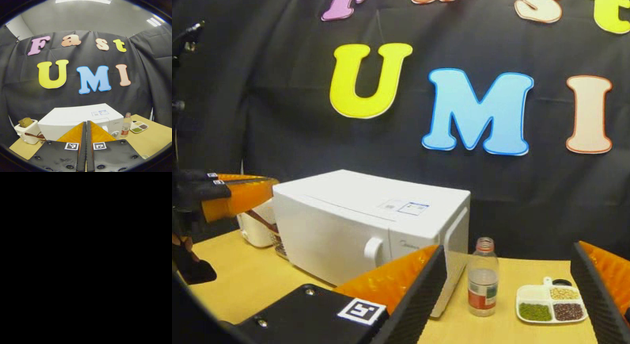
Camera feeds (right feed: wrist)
**Question:** Would you say the surface at (455, 58) is behind the plastic bottle at (481, 287), depth-wise, from the camera's view?
A) No
B) Yes
**Answer:** B

**Question:** What depth does the camera see the microwave at (358, 228) at?
A) 0.448m
B) 0.972m
**Answer:** A

**Question:** What is the direct line distance between the surface at (414, 274) and the microwave at (358, 228)?
A) 0.676m
B) 0.343m
**Answer:** B

**Question:** Which would the camera see as farther away: the surface at (414, 274) or the surface at (510, 134)?
A) the surface at (510, 134)
B) the surface at (414, 274)
**Answer:** A

